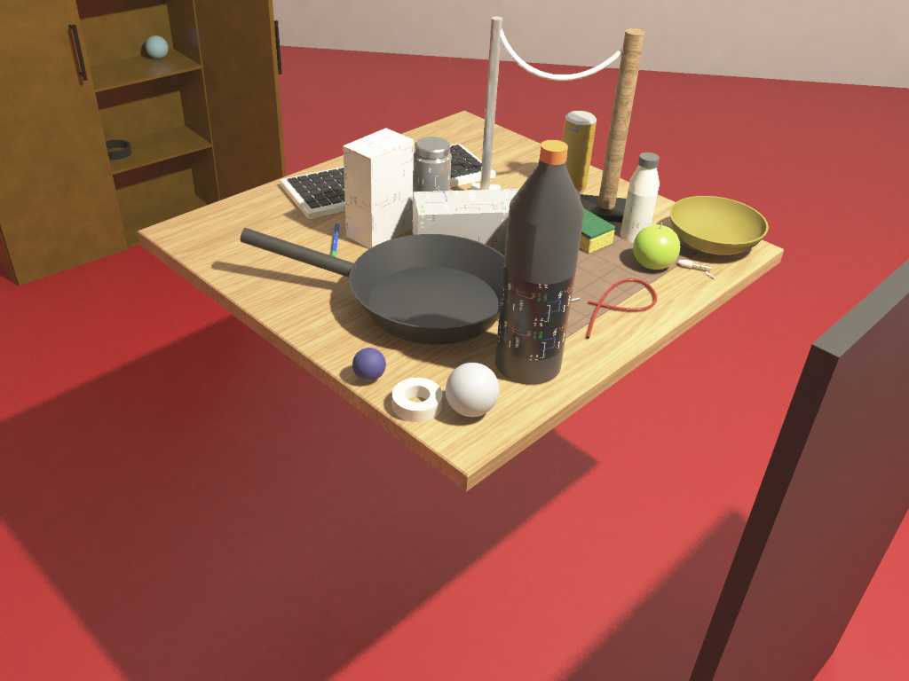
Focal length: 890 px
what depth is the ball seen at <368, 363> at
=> Maybe 1.11m.
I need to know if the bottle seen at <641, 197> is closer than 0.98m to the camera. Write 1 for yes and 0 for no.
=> 0
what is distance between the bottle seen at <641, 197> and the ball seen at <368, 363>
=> Approximately 0.55m.
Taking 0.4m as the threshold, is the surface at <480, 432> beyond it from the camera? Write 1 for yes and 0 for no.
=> 1
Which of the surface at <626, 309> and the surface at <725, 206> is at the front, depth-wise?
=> The surface at <626, 309>, it seems.
